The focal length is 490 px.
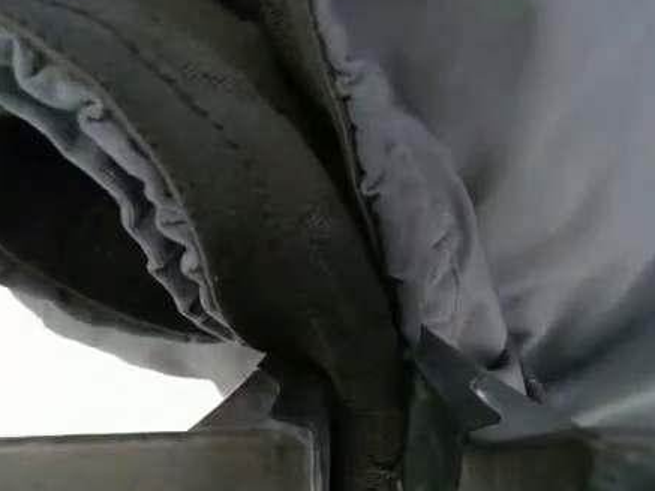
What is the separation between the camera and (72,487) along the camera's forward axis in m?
0.04

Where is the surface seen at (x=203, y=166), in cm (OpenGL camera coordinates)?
(-2.2, 1.4, -8.5)

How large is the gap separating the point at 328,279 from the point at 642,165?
117mm

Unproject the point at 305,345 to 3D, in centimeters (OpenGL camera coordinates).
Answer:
(-0.4, -1.7, -8.3)

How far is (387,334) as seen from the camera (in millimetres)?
90

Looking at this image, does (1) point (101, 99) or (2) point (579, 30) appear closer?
(1) point (101, 99)

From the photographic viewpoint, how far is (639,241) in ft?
0.54

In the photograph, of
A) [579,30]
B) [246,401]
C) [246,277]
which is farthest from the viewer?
[579,30]

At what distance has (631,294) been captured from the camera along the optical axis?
0.577 feet

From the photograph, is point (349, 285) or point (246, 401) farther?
point (349, 285)

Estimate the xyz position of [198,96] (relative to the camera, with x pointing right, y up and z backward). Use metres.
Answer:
(-0.023, 0.026, -0.085)

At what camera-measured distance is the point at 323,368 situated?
0.08 meters

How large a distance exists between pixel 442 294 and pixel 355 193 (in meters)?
0.04

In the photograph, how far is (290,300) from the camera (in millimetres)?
90

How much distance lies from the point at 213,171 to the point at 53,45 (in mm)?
34

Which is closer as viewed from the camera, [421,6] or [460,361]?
[460,361]

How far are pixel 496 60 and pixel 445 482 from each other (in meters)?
0.10

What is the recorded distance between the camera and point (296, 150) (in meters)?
0.09

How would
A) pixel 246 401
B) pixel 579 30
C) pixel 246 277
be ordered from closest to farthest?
pixel 246 401 < pixel 246 277 < pixel 579 30

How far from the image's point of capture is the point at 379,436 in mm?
89

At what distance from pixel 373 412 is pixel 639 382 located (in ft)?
0.49

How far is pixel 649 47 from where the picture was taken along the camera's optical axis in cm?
13.1

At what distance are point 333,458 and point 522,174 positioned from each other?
9.6 cm
